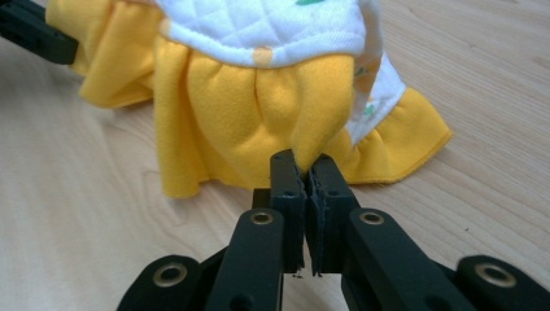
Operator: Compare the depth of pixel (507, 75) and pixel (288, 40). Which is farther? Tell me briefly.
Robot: Probably pixel (507, 75).
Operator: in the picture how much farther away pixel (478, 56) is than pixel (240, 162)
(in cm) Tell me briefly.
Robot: Around 6.6 cm deeper.
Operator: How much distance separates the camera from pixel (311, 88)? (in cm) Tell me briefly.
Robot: Around 8.8 cm.
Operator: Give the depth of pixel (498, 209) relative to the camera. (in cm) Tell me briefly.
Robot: 13.0 cm, roughly.
